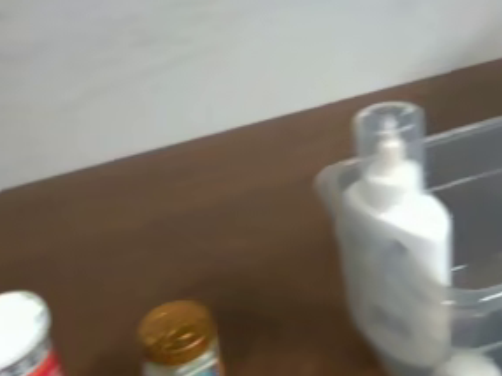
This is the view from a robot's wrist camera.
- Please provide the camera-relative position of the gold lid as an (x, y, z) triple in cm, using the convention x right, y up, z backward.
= (-2.6, -6.7, -29.8)
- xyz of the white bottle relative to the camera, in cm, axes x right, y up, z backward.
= (7.9, -1.2, -26.8)
